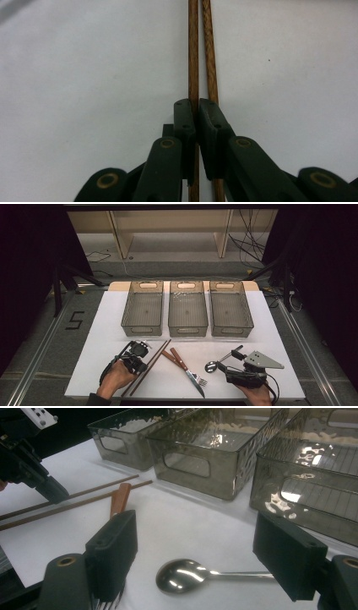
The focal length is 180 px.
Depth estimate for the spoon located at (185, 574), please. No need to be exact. 19 cm
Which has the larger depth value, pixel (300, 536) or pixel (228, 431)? Pixel (228, 431)
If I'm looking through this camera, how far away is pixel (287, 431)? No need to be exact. 27 cm
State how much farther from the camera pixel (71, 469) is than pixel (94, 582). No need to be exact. 34 cm
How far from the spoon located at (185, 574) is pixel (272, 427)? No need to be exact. 27 cm
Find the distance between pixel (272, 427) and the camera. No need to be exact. 30 cm
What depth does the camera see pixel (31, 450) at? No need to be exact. 27 cm
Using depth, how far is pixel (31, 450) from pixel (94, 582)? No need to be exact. 30 cm
